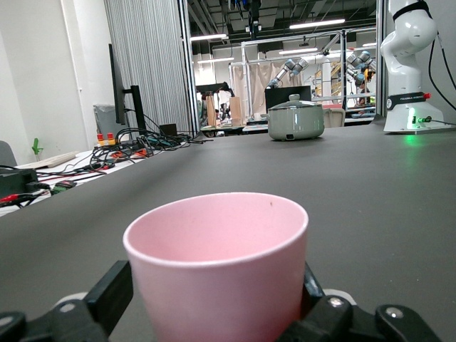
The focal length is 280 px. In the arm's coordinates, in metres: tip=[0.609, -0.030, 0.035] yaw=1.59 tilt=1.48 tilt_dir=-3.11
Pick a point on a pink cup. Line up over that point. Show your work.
Pink cup: pixel (251, 276)
Where the gripper would land: (219, 322)
Gap right in the image ≈ 0.022 m
Gap up in the image ≈ -0.063 m (measured parallel to the ground, though from here the point appears above the landing spot)
Image right, in the arm's axes = (cos(yaw), sin(yaw)) = (cos(1.59), sin(1.59)) = (-0.019, 1.000)
Image up, in the arm's axes = (-sin(yaw), cos(yaw)) = (-1.000, -0.019)
Move = gap right * image right + gap up * image up = 0.022 * (-0.019, 1.000) + (-0.063) * (-1.000, -0.019) = (0.063, 0.023) m
Target = tip + move = (0.609, -0.030) + (0.063, 0.023) = (0.672, -0.007) m
Distance to move = sqrt(0.063^2 + 0.023^2) = 0.067 m
Lined up to begin with (within 0.02 m)? 0.067 >= 0.02, so no
